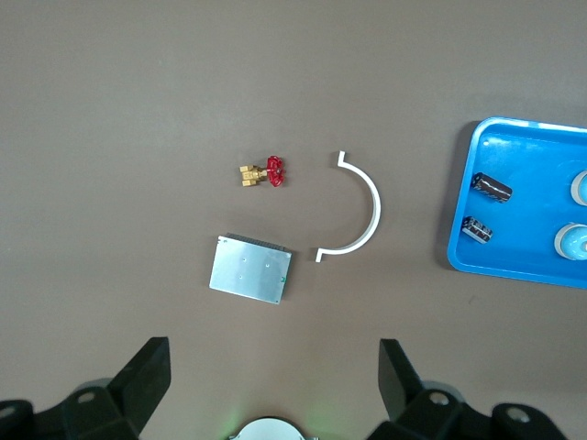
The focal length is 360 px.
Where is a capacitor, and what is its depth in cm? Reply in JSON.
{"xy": [492, 185], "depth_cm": 59.0}
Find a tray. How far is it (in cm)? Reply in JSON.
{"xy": [523, 236], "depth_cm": 63.1}
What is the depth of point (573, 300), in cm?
64.9
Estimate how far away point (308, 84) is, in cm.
60.1
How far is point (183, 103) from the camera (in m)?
0.615
